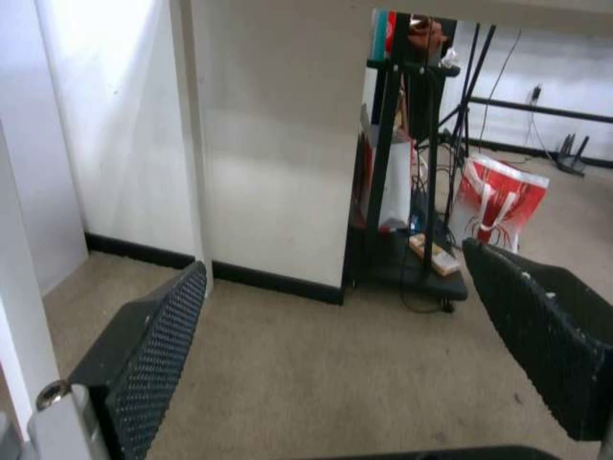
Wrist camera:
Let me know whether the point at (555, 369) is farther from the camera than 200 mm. No
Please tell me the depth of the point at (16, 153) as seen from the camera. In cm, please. Around 77.7 cm
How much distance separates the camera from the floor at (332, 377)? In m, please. Around 0.798 m
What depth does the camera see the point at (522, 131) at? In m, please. Around 2.596 m
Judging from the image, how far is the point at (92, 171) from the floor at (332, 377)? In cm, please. Around 87.0 cm
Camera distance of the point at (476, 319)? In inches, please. Around 40.0 in
